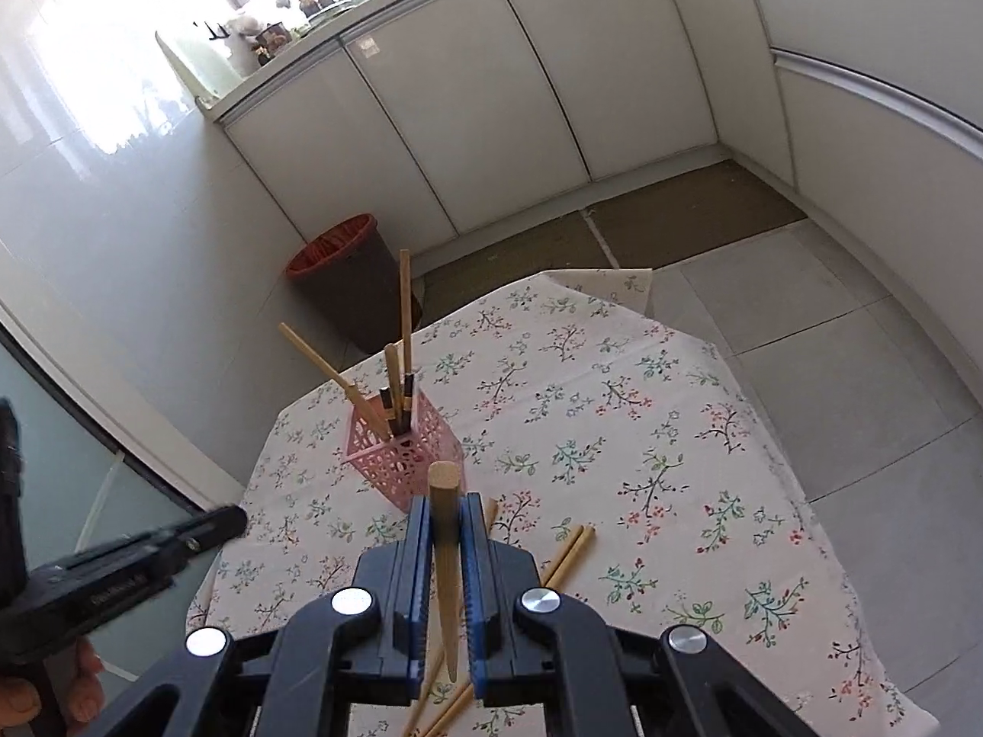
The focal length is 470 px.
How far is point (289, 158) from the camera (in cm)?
110.1
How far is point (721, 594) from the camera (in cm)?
26.6
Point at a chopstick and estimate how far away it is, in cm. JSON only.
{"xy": [583, 533], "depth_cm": 35.0}
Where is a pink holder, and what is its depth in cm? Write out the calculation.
Position in the image: (397, 464)
Opposite edges: (360, 472), (448, 424)
Apparent size = sqrt((448 - 360)^2 + (472 - 424)^2) = 100 px
True size: about 9.6 cm
Distance from the camera = focal length * true size / apparent size = 470 * 9.6 / 100 = 45.1 cm
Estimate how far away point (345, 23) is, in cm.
83.7
